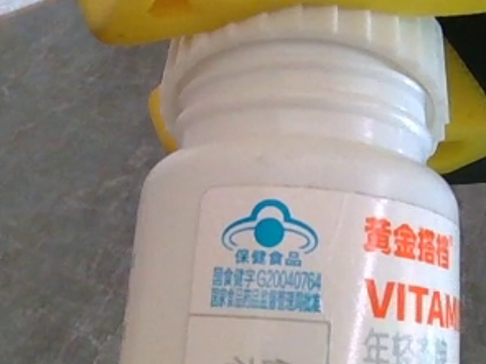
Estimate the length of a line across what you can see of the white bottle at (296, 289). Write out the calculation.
True size ≈ 3.8 cm
Opposite edges: (131, 288), (457, 290)
Apparent size = √((457 − 131)² + (290 − 288)²) = 326 px
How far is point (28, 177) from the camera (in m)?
0.428
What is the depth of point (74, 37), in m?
0.564
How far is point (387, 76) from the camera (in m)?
0.080
